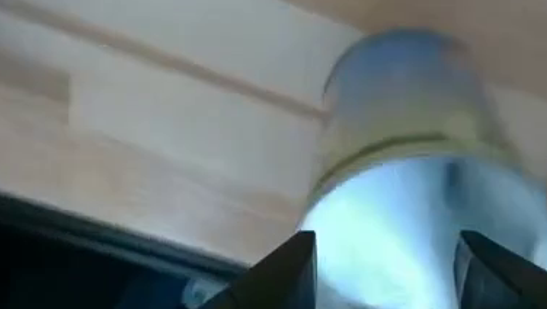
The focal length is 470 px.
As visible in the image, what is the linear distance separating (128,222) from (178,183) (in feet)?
0.131

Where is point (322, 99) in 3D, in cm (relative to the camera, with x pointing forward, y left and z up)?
(20.4, -2.2, 2.3)

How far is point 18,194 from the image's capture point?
260 mm

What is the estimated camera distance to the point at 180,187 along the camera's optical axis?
0.241m

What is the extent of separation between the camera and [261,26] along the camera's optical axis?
0.636ft

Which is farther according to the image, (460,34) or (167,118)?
(167,118)

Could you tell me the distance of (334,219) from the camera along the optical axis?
0.115 metres

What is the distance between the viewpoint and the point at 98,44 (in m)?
0.210

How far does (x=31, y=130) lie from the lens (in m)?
0.238

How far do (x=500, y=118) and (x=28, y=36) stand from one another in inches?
7.99

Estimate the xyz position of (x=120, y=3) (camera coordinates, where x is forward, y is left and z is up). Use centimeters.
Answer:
(20.0, 6.0, 6.0)

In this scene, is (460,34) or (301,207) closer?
(460,34)

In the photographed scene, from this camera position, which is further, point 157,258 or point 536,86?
point 157,258

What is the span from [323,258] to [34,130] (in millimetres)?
175

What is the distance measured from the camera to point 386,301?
123mm

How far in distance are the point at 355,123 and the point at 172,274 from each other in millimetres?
177

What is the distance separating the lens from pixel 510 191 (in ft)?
0.356

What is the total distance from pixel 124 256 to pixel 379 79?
0.598 feet

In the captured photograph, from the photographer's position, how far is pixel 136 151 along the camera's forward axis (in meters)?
0.234

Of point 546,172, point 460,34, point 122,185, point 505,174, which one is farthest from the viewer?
point 122,185

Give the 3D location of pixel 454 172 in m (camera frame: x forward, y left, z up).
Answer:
(0.111, -0.044, -0.004)

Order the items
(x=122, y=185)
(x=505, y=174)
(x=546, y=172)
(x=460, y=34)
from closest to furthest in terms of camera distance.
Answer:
1. (x=505, y=174)
2. (x=460, y=34)
3. (x=546, y=172)
4. (x=122, y=185)
